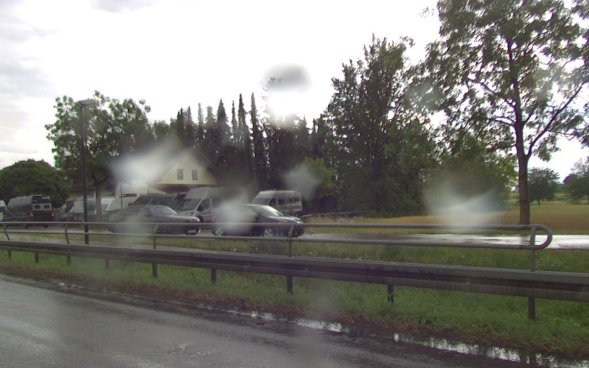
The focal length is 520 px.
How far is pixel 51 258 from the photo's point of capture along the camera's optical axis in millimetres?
16413

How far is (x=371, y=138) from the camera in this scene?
3641cm

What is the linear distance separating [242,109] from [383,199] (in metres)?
33.5

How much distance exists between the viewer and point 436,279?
7.16 m

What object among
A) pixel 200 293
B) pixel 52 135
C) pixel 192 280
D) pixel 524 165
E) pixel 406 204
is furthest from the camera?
pixel 406 204

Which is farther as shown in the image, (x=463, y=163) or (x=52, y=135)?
(x=52, y=135)

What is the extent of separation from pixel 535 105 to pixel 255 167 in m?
47.0

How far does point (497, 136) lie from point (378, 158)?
13.8 meters

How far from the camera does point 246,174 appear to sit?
222 ft

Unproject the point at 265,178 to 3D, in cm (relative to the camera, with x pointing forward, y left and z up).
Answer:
(6567, 375, 59)

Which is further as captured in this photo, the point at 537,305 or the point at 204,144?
the point at 204,144

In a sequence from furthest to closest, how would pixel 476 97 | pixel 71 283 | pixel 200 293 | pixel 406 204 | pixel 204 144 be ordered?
pixel 204 144, pixel 406 204, pixel 476 97, pixel 71 283, pixel 200 293

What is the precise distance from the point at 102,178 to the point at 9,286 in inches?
1064

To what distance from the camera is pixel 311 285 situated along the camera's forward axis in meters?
10.6

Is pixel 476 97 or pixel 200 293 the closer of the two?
pixel 200 293

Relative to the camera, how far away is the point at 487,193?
5935 cm

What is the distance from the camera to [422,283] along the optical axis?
7.16 meters

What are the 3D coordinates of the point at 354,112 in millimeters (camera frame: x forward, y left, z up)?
(36332, -4104, 4729)

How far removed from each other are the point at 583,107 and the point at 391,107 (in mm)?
15748

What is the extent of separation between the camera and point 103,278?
38.7 feet

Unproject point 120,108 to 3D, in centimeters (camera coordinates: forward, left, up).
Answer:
(3975, 1334, 560)

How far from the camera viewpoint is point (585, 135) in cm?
2069

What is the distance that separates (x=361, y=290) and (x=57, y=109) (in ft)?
114
